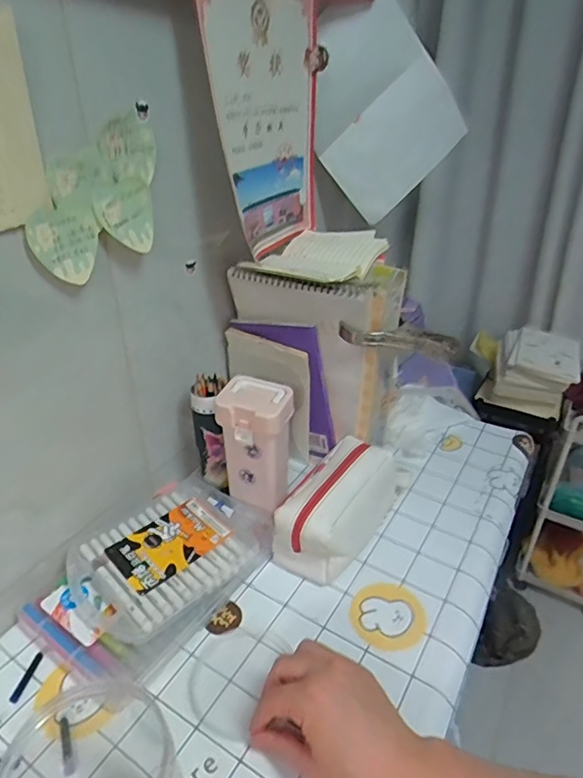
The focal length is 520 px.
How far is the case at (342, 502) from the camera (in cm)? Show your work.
Endpoints: (386, 449), (288, 570)
Actual size ≈ 19.3 cm
Size in pixels = √((386 - 288)² + (570 - 449)²) = 156 px
Depth = focal length · actual size / size in pixels = 520 · 19.3 / 156 = 64.3 cm
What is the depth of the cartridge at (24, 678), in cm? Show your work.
Endpoints: (41, 652), (11, 703)
Actual size ≈ 5.7 cm
Size in pixels = √((41 - 11)² + (703 - 652)²) = 59 px
Depth = focal length · actual size / size in pixels = 520 · 5.7 / 59 = 50.2 cm
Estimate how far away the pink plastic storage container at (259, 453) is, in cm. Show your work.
Endpoints: (256, 378), (244, 503)
Actual size ≈ 15.5 cm
Size in pixels = √((256 - 244)² + (503 - 378)²) = 126 px
Depth = focal length · actual size / size in pixels = 520 · 15.5 / 126 = 64.0 cm
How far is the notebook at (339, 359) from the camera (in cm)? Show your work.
Endpoints: (336, 284), (336, 442)
Actual size ≈ 21.5 cm
Size in pixels = 442 - 284 = 158 px
Depth = focal length · actual size / size in pixels = 520 · 21.5 / 158 = 70.8 cm
